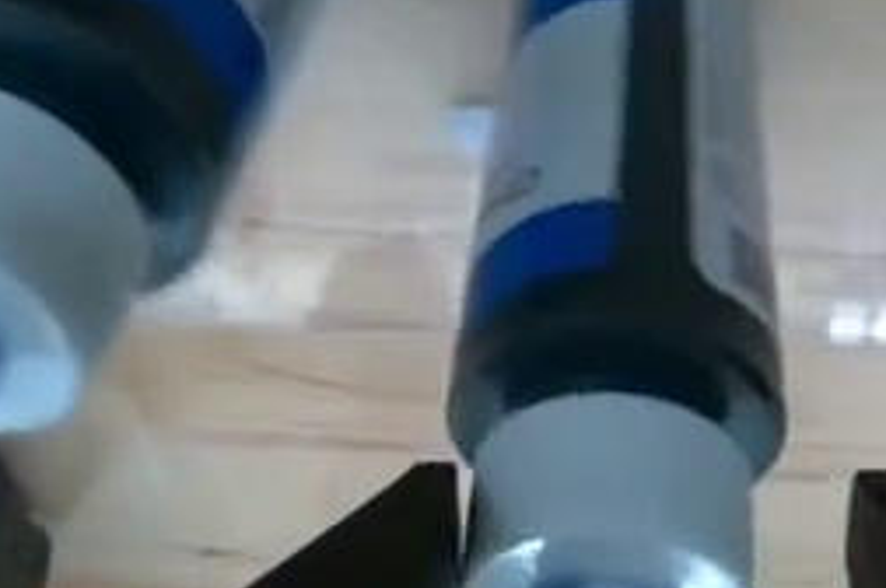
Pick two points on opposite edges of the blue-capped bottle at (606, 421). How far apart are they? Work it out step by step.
Physical size ≈ 3.2 cm
Edges: (453, 434), (785, 407)
Size in the image = √((785 - 453)² + (434 - 407)²) = 333 px
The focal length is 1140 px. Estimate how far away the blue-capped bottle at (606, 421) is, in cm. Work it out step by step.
Depth = focal length × physical size / size in the image = 1140 × 3.2 / 333 = 11.0 cm
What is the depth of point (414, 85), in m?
0.191
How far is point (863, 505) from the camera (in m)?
0.101
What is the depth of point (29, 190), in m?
0.085
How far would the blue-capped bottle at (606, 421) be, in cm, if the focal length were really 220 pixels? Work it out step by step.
Depth = focal length × physical size / size in the image = 220 × 3.2 / 333 = 2.1 cm
